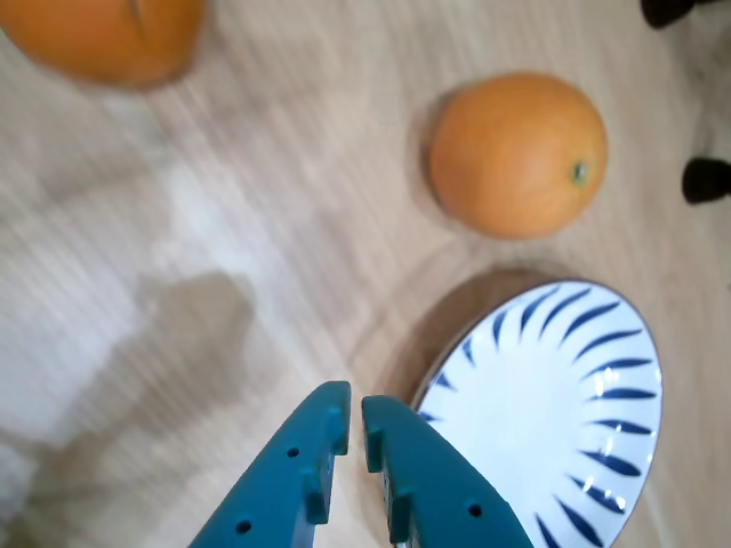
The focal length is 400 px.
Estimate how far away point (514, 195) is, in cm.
18.7
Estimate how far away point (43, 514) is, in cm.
17.5
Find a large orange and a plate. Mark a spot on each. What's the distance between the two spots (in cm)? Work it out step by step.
Large orange: at (516, 155), depth: about 17.9 cm
Plate: at (621, 480), depth: about 29.3 cm
Difference in the image plane: about 23.7 cm
Depth difference = 29.3 - 17.9 = 11.4 cm
Straight-line distance = sqrt(difference in the image plane^2 + depth difference^2) = sqrt(23.7^2 + 11.4^2) = 26.3 cm
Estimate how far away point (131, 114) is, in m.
0.164
